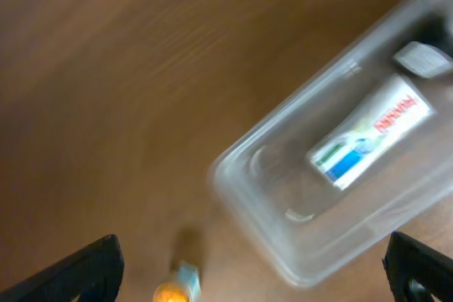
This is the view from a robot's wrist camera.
Operator: How far ahead of the fingertips, in the direction they point, is the container at 312,223?
[a] 269 millimetres
[b] 181 millimetres
Robot: b
Operator: The container at 312,223 right of the gripper?
[a] No
[b] Yes
Robot: b
